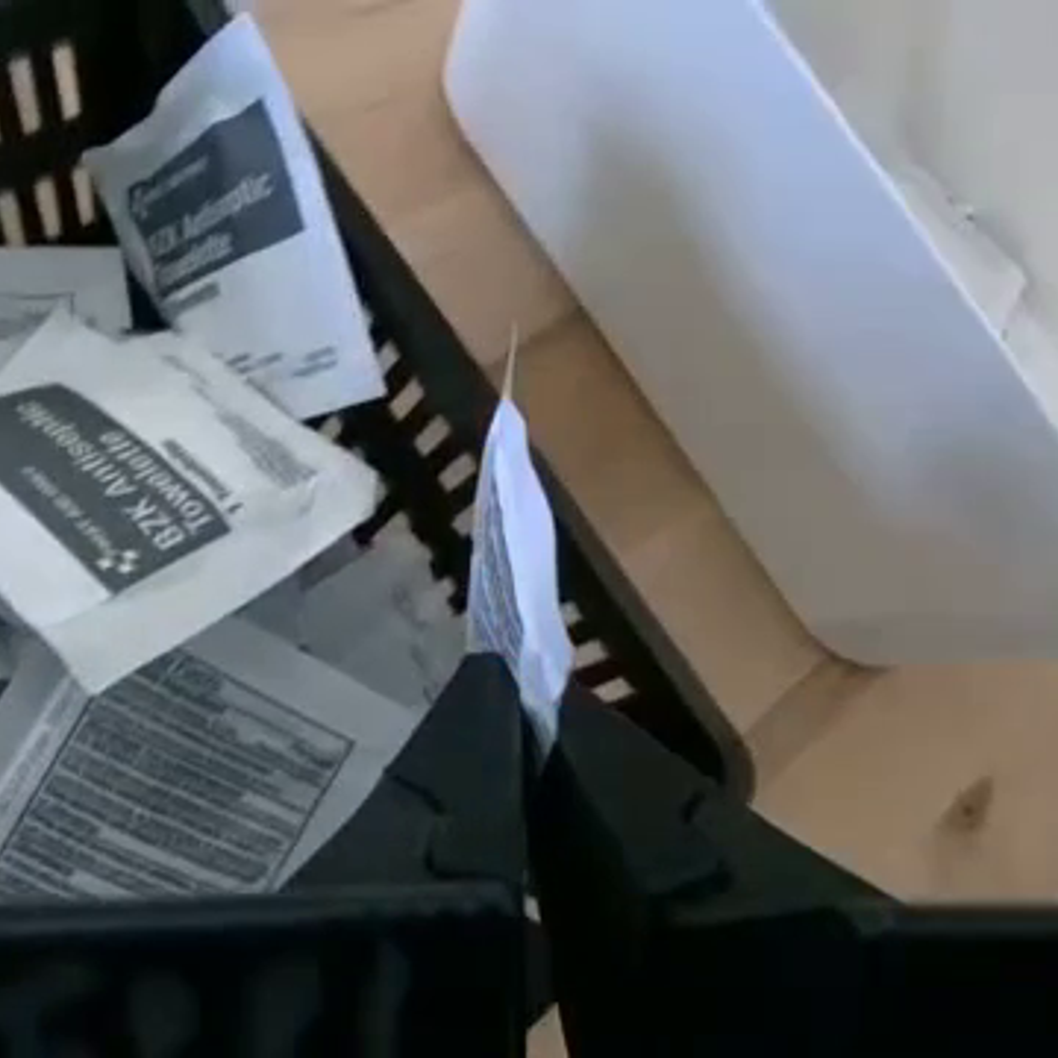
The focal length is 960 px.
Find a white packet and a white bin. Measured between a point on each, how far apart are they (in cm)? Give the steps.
White packet: at (210, 180), depth ≈ 14.6 cm
White bin: at (985, 339), depth ≈ 13.6 cm
Difference in the image plane ≈ 11.7 cm
Depth difference = 14.6 - 13.6 = 1.0 cm
Straight-line distance = √(difference in the image plane² + depth difference²) = √(11.7² + 1.0²) = 11.7 cm
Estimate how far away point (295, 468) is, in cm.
14.2
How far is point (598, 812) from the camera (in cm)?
7.3
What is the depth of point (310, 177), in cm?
13.8
